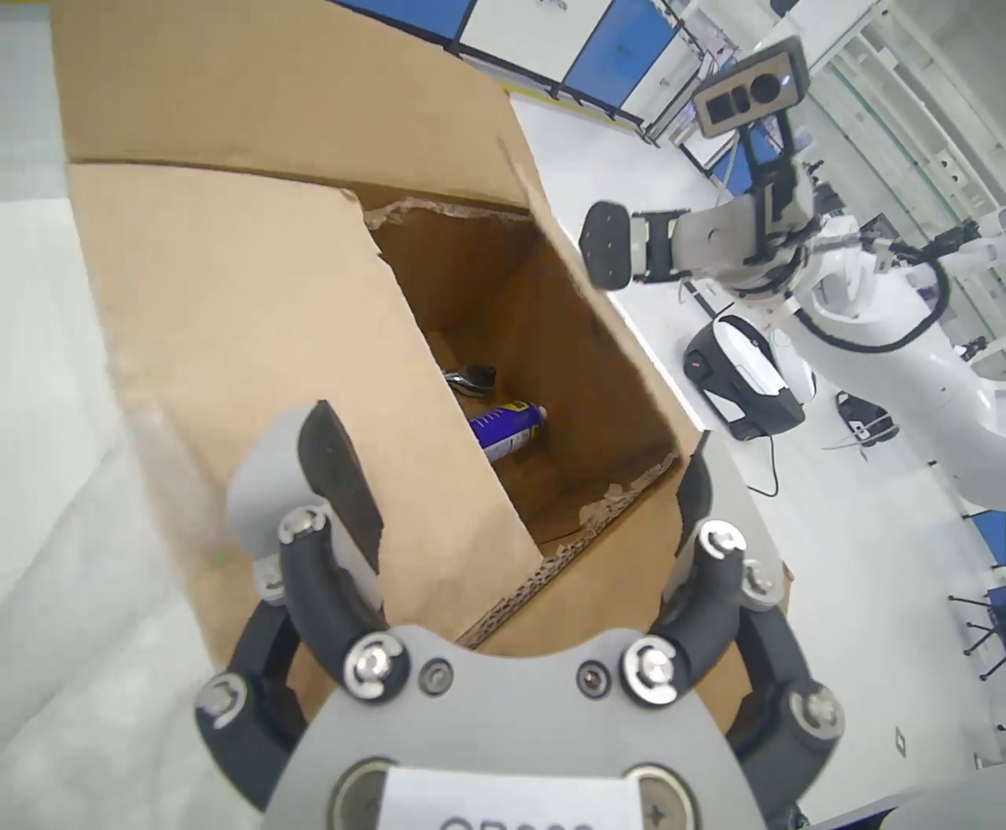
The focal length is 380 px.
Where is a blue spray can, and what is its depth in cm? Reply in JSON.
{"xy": [508, 427], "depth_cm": 33.3}
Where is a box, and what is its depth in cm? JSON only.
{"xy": [309, 206], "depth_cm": 18.1}
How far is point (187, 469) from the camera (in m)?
0.115
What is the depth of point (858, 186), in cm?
466.4
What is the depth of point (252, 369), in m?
0.137
